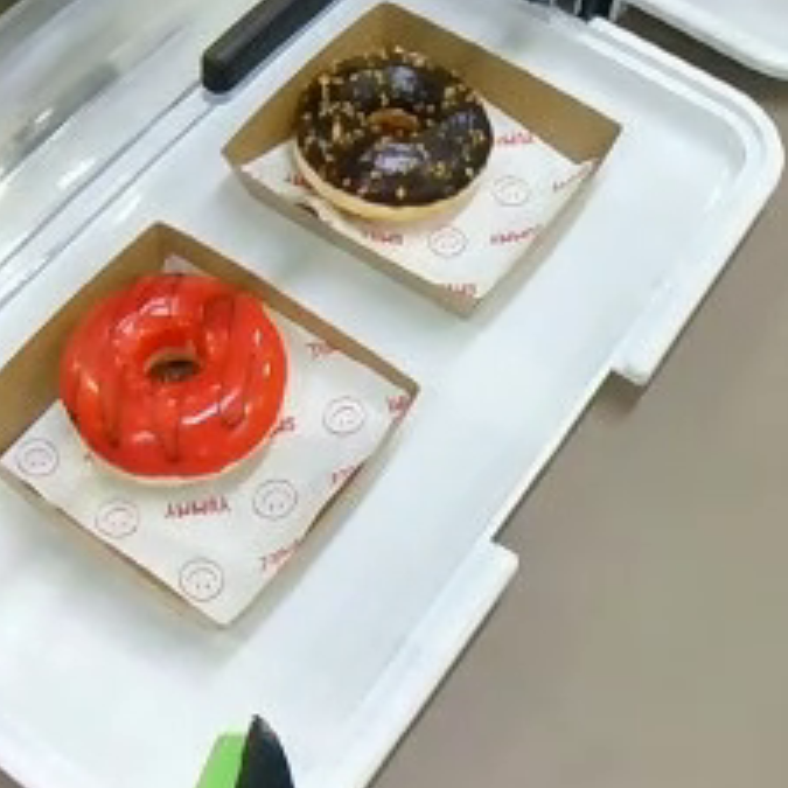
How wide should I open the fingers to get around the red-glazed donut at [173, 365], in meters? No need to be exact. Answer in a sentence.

Edge to edge, the red-glazed donut at [173, 365] spans 0.09 meters.

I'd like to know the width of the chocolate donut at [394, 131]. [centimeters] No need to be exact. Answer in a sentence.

Edge to edge, the chocolate donut at [394, 131] spans 9 centimeters.

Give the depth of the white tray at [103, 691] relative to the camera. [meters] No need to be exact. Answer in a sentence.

The z-distance from the camera to the white tray at [103, 691] is 0.45 meters.

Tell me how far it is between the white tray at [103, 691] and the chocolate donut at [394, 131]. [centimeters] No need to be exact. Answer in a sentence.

The 3D distance between the white tray at [103, 691] and the chocolate donut at [394, 131] comes to 28 centimeters.

